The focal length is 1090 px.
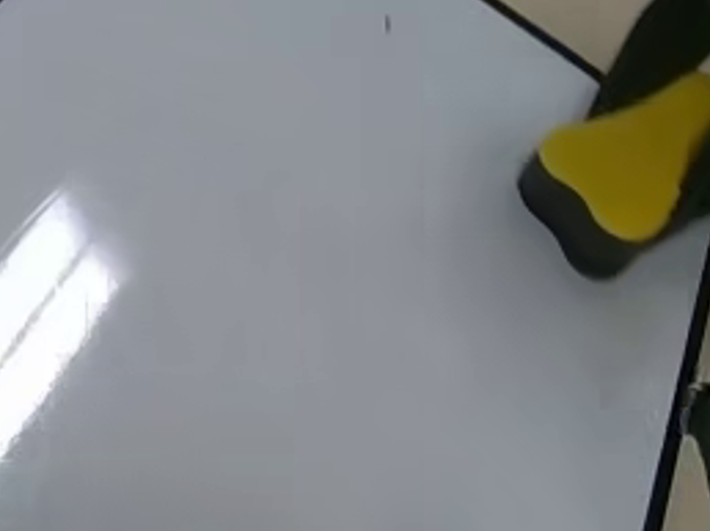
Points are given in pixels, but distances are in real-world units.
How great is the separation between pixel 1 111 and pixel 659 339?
0.169 meters

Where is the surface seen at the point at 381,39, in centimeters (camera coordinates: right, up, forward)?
(0.6, 6.0, 29.3)

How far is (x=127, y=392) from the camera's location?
206mm

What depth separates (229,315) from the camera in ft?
0.741

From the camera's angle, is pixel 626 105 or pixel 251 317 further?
pixel 626 105

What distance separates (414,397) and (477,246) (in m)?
0.049

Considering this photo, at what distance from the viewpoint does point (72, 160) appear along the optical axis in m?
0.230

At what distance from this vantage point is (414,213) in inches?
10.44

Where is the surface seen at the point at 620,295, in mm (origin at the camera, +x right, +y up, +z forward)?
(67, -8, 281)

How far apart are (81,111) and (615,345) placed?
14.0cm

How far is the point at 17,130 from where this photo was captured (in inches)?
8.96

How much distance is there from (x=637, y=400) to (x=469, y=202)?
0.063 meters

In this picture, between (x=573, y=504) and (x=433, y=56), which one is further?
(x=433, y=56)

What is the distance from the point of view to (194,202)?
238 mm

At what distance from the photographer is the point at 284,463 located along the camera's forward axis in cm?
21.3

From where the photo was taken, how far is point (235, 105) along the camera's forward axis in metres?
0.258

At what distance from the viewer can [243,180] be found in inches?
9.74

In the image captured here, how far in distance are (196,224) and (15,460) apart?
0.069m

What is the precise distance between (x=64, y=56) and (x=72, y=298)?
0.064m

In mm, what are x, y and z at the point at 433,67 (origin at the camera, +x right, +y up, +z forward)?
(20, 53, 296)
